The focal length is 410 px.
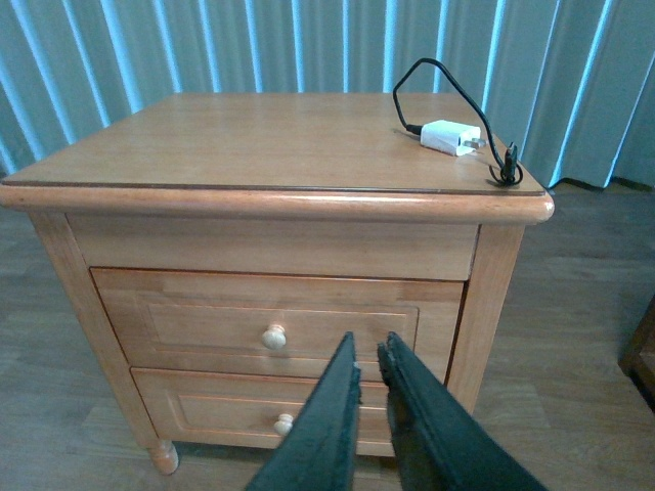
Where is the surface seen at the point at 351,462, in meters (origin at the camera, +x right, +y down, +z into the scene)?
(0.004, 0.037, 0.071)

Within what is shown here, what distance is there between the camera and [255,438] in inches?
21.57

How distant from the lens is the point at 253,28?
123.3cm

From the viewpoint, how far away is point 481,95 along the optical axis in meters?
1.28

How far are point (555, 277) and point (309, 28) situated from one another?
3.259 feet

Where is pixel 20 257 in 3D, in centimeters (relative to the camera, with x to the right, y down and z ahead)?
(-87.2, 1.9, 114.5)

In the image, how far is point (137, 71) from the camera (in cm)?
131.7

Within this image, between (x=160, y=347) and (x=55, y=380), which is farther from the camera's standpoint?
(x=55, y=380)

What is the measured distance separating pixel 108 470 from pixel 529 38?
4.800ft

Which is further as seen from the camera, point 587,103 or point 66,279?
point 587,103

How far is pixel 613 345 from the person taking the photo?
2.756 ft

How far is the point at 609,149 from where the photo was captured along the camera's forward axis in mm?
1359

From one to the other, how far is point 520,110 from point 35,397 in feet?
4.88

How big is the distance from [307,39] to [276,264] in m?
1.08

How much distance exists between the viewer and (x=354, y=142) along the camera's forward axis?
441 mm

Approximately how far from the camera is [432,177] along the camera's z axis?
1.149 ft

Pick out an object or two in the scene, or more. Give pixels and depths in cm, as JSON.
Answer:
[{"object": "white charger", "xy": [450, 136], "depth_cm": 39.3}, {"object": "round knob", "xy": [273, 336], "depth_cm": 41.0}]
